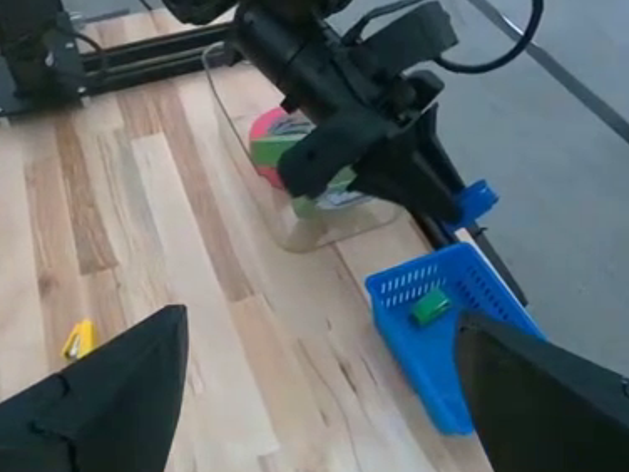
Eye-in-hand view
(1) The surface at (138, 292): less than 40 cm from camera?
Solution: no
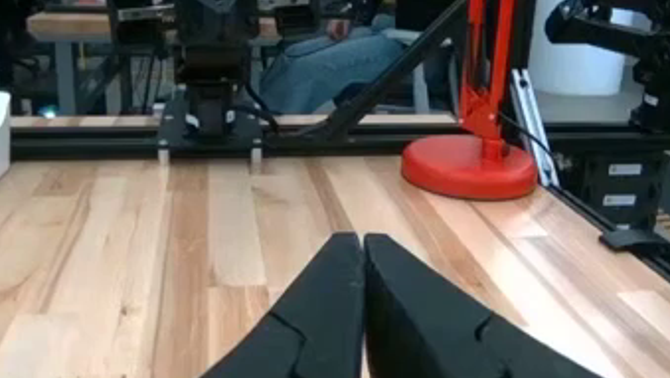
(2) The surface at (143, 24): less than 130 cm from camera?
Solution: yes
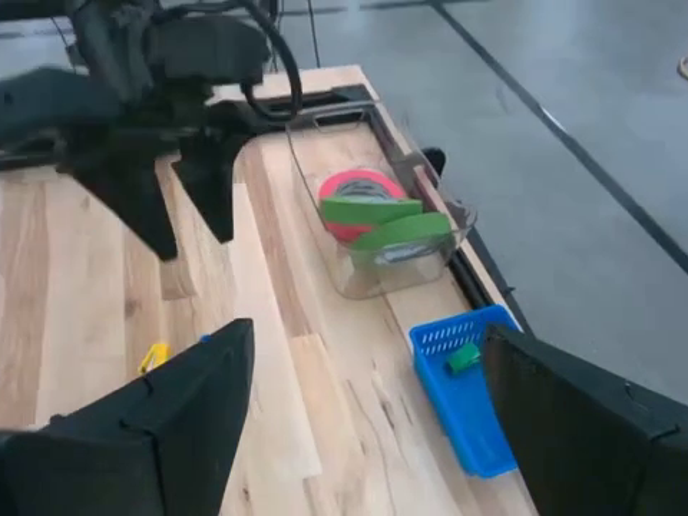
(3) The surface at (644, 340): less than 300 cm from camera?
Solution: yes
